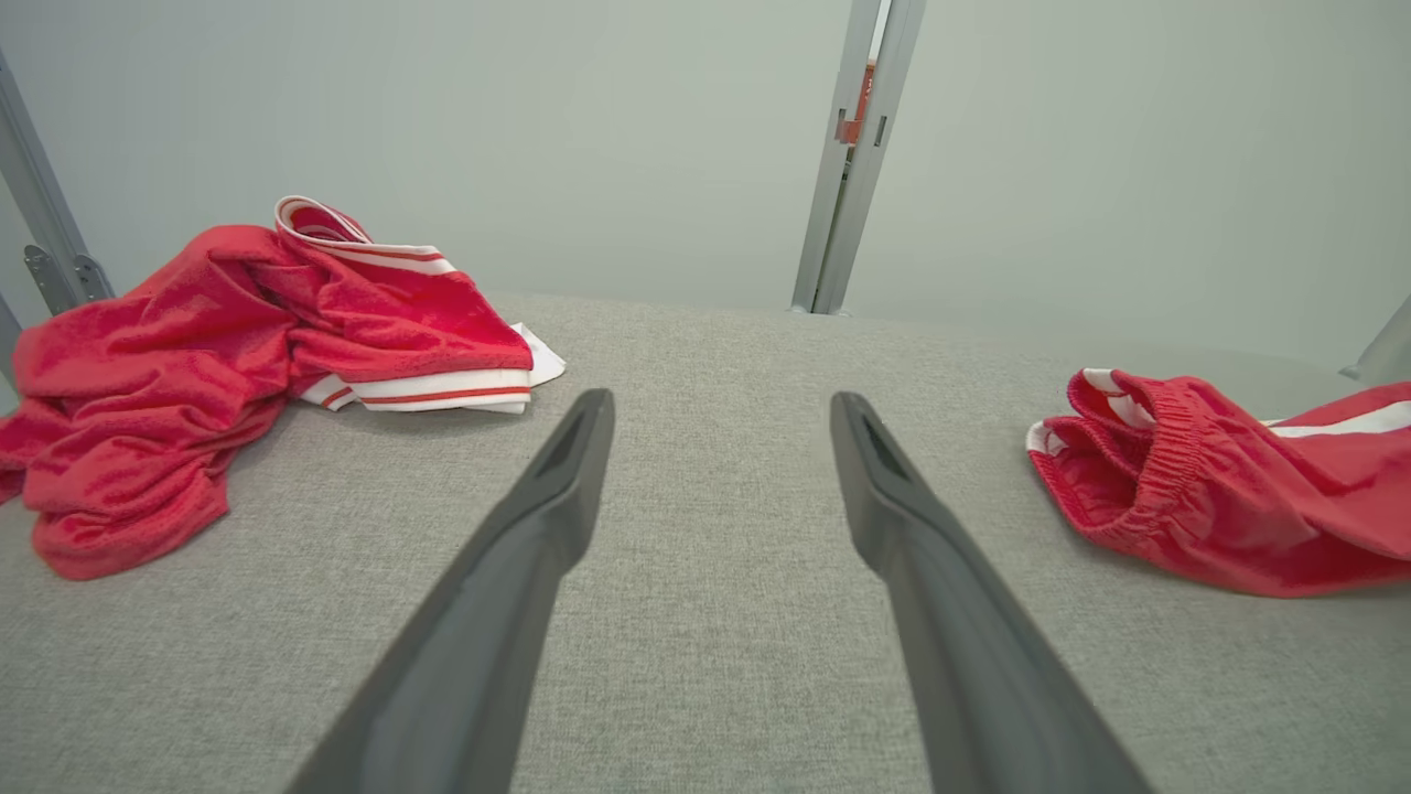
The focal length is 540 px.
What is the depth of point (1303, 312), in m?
0.827
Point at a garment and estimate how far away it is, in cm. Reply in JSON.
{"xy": [1257, 505], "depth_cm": 21.8}
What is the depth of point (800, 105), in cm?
64.3
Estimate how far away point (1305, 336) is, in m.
0.852
